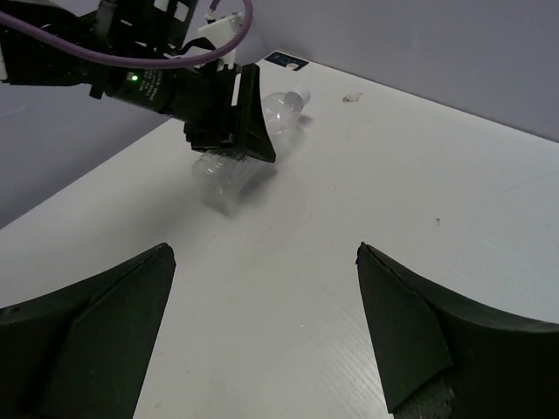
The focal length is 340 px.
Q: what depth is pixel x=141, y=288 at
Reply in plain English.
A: The scene depth at pixel x=141, y=288 is 11.5 cm.
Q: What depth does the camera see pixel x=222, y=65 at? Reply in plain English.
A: The depth of pixel x=222, y=65 is 36.3 cm.
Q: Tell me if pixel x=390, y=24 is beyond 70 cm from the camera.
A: no
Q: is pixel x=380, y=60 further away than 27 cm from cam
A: yes
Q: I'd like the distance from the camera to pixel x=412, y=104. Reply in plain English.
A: Measured from the camera, pixel x=412, y=104 is 49.1 cm away.
